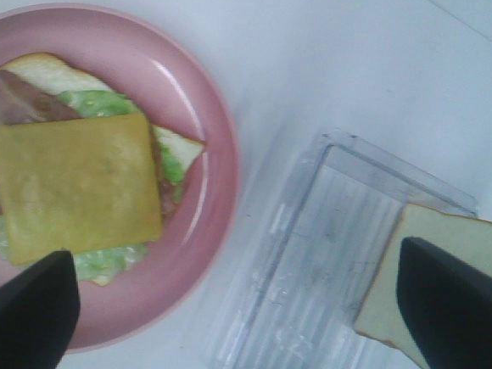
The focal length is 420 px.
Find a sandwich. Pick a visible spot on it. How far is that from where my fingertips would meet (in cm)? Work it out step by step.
Where the fingertips would meet: pixel (232, 273), depth: about 12.0 cm
Sandwich: pixel (67, 168), depth: about 24.7 cm
Ahead = object depth - fingertip depth = 24.7 - 12.0 = 12.7 cm
Right of the fingertips: about -9.5 cm
Down from the fingertips: about -2.9 cm
Straight-line distance = sqrt(ahead^2 + right^2 + down^2) = sqrt(12.7^2 + (-9.5)^2 + (-2.9)^2) = 16.1 cm
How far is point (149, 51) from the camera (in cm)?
28.0
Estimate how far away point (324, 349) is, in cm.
33.1
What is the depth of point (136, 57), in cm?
28.2
